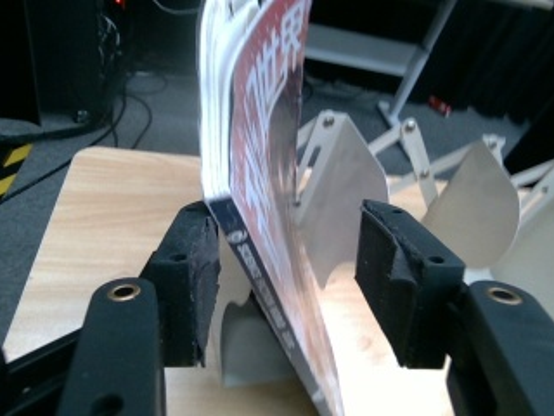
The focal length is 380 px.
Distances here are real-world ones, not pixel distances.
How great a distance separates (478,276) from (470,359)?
1.360 feet

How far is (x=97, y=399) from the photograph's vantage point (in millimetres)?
45

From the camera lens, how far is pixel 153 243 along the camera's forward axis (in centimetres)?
35.2

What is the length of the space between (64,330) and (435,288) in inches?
11.43

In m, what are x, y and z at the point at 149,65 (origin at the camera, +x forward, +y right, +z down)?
(1.819, -0.636, -0.711)

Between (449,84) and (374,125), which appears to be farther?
(449,84)

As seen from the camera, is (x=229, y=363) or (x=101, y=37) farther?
(x=101, y=37)

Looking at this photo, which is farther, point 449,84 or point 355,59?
point 449,84

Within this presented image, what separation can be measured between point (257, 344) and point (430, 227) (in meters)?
0.21

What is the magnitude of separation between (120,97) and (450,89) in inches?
77.11

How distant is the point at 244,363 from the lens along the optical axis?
0.29 m

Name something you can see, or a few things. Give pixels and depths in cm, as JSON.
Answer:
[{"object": "white rack", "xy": [475, 208], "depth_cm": 33.0}]

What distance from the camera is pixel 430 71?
229.0 cm

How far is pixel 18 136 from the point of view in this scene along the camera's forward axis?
4.052 feet

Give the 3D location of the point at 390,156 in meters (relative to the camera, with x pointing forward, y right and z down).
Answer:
(1.898, 0.556, -0.253)

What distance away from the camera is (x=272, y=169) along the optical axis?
0.646ft

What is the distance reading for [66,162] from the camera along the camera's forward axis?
122.2 centimetres

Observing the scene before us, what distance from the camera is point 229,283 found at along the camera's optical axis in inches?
13.14
